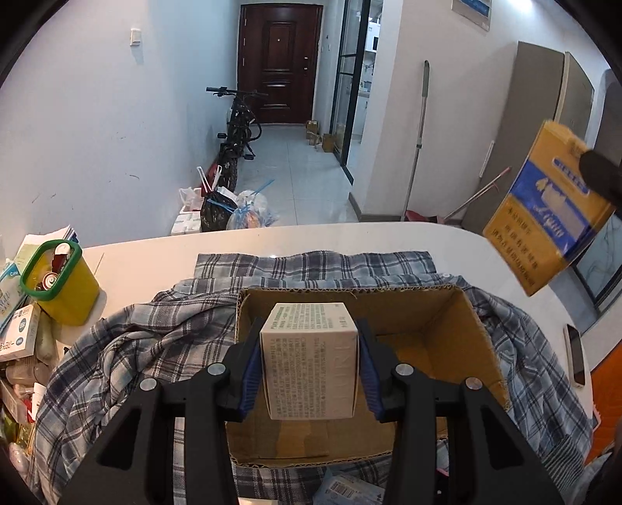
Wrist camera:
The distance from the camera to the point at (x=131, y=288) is 28.1 cm.
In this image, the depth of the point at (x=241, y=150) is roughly 207.3 cm.
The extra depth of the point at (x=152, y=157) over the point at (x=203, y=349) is 71.8 cm.
